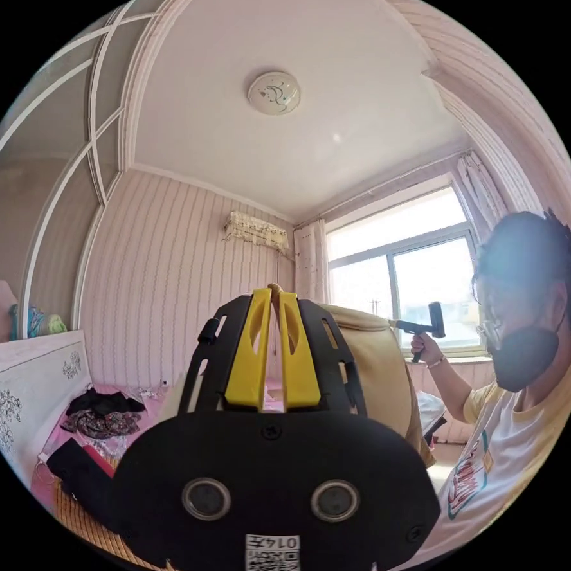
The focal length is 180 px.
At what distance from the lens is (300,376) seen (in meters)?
0.068

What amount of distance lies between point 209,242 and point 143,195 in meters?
1.029

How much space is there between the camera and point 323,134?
1.425m

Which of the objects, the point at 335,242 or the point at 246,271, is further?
the point at 335,242

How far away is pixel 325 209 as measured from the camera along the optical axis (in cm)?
277.0

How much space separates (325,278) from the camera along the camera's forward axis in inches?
101.58

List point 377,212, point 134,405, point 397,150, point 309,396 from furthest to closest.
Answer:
point 377,212 → point 397,150 → point 134,405 → point 309,396

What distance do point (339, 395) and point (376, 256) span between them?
2542 millimetres

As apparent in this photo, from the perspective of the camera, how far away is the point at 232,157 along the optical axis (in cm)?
170.3

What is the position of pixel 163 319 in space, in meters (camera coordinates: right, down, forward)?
(-1.261, 0.347, 1.606)

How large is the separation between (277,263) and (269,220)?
2.292 feet

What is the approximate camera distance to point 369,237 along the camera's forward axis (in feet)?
7.866

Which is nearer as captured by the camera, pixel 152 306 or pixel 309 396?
pixel 309 396

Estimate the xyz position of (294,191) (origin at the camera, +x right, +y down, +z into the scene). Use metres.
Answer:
(0.129, -1.317, 2.351)

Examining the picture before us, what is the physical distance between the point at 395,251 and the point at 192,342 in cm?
263.4

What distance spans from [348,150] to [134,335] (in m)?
2.965

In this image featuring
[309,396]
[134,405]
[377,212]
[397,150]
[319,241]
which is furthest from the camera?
[319,241]

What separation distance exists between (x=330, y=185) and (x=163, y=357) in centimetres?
290.0

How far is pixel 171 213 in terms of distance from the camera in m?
1.781

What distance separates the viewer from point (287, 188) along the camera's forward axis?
2284 millimetres

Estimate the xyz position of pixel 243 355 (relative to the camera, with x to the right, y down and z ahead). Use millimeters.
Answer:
(-18, 31, 75)

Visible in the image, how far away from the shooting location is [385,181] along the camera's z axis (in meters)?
1.951

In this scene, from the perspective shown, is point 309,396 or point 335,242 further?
point 335,242
